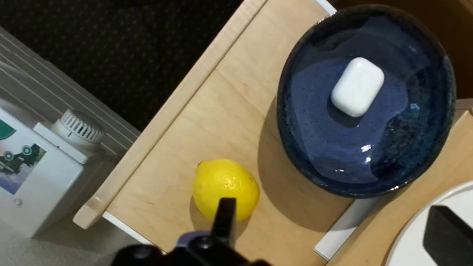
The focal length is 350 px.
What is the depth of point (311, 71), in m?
0.373
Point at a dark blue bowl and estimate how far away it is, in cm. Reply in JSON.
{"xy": [332, 157], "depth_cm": 39.4}
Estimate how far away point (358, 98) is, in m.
0.370
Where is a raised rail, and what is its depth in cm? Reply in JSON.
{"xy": [166, 116], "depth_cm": 39.1}
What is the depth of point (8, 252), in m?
0.450
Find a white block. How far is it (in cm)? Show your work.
Location: (358, 87)
Edges: (342, 112), (372, 63)
Size in the image = sqrt((372 - 342)**2 + (112 - 63)**2) = 57 px
True size ~ 5.8 cm
Distance from the camera = focal length * true size / size in the image = 350 * 5.8 / 57 = 35.6 cm
